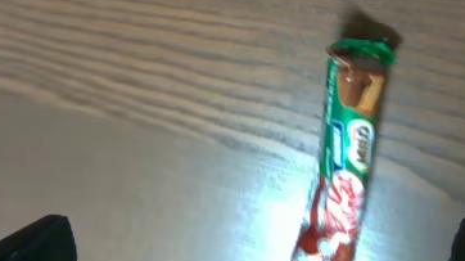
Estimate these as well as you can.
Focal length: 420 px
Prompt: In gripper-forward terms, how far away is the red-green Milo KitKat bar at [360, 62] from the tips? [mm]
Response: 125 millimeters.

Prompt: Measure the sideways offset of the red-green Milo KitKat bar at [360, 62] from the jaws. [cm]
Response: Right by 5.2 centimeters.

